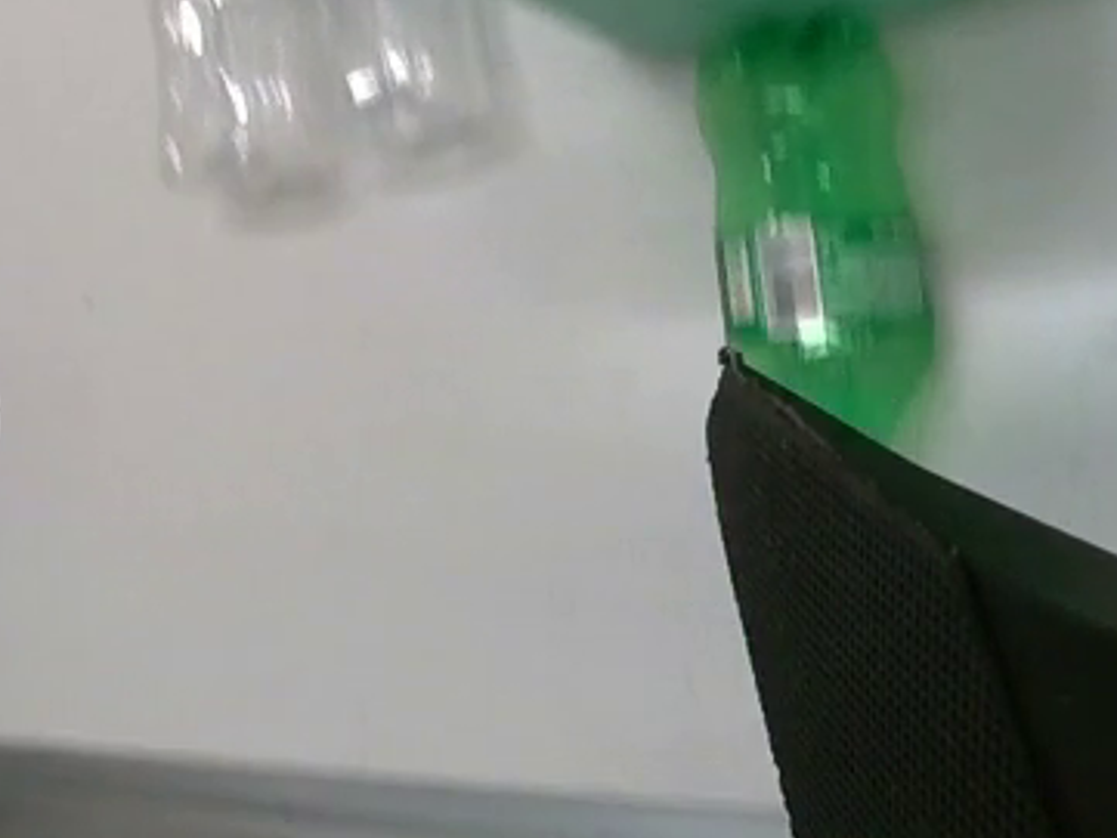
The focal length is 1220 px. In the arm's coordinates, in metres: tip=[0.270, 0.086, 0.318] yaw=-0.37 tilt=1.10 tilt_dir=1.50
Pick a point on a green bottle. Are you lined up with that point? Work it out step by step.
Green bottle: at (799, 97)
Where the gripper would land, going straight down: (822, 401)
Error right in the image: about 0.006 m
Error up in the image: about 0.092 m
Image right, in the arm's axes = (cos(yaw), sin(yaw)) = (cos(-0.37), sin(-0.37)) = (0.932, -0.362)
Image up, in the arm's axes = (-sin(yaw), cos(yaw)) = (0.362, 0.932)
Move = error right * image right + error up * image up = 0.006 * (0.932, -0.362) + 0.092 * (0.362, 0.932) = (0.039, 0.084) m
New position = tip + move = (0.270, 0.086) + (0.039, 0.084) = (0.309, 0.170) m
Length of the move = sqrt(0.039^2 + 0.084^2) = 0.093 m
Lined up (within 0.02 m)? 0.093 >= 0.02, so no
